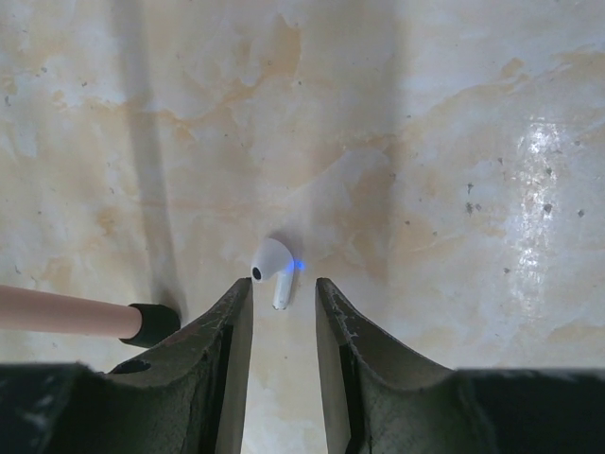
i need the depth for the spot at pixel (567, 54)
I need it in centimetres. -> Its depth is about 12.7cm.
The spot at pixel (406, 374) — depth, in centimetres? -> About 6.9cm from the camera.
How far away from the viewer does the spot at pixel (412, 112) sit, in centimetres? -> It's roughly 14.3cm from the lens.
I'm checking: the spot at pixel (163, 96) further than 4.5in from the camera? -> Yep
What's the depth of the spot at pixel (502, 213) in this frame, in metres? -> It's 0.144m away.
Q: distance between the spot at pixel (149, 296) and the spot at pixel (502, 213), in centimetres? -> Somewhere around 15.8cm.
